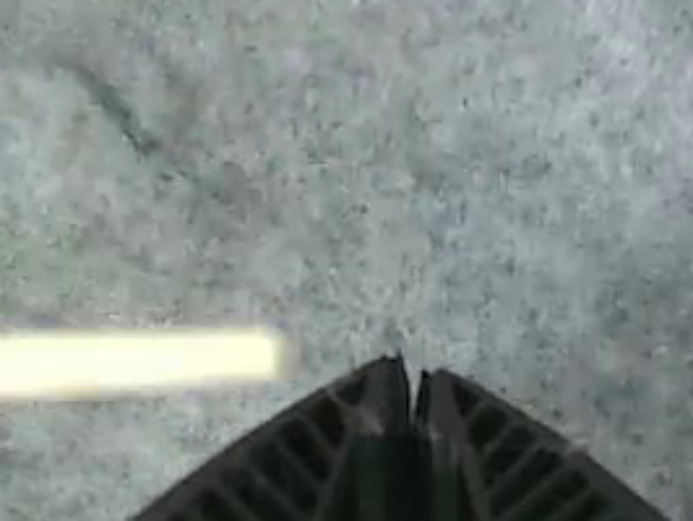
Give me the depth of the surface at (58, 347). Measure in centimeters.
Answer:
The depth is 18.6 cm.
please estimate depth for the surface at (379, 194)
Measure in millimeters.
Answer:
Close to 187 mm.
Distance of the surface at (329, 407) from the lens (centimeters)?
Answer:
About 12.5 cm from the camera.
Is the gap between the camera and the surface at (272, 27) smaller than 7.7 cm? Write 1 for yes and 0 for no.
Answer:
0
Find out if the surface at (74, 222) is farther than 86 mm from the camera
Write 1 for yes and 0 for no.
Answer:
1
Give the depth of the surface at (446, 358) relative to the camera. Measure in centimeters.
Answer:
Approximately 18.7 cm.
